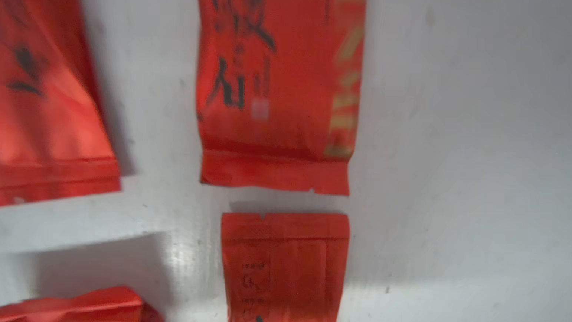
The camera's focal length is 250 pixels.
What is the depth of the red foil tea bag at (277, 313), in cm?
11.2
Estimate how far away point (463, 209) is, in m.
0.118
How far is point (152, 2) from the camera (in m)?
0.082
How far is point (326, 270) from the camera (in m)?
0.108
